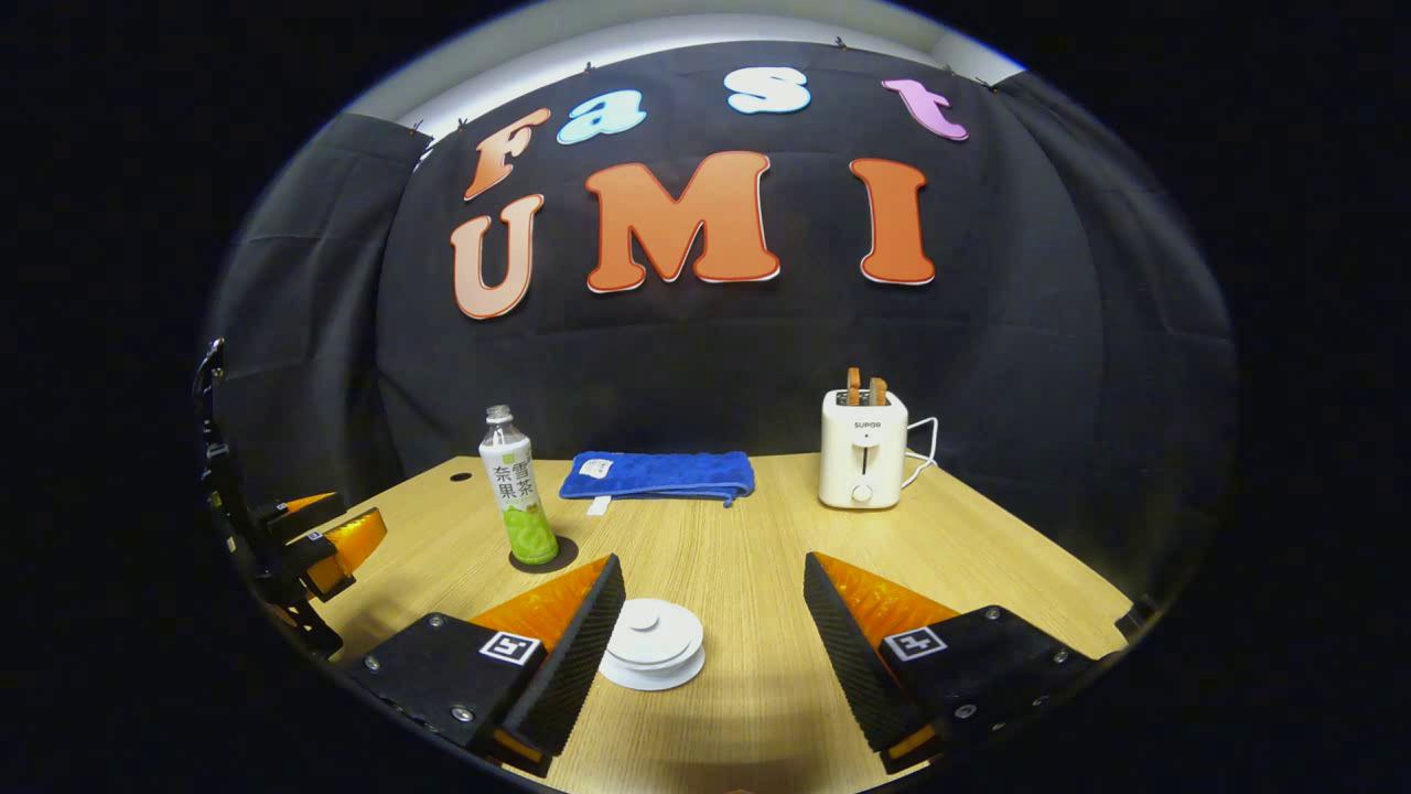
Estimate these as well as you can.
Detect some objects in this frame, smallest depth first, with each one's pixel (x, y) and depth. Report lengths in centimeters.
1. plastic drink bottle: [505, 452], 31.7 cm
2. white toaster: [863, 454], 44.8 cm
3. orange letter: [896, 255], 57.8 cm
4. blue towel: [729, 476], 58.6 cm
5. orange letter: [721, 197], 58.8 cm
6. orange letter: [480, 301], 65.6 cm

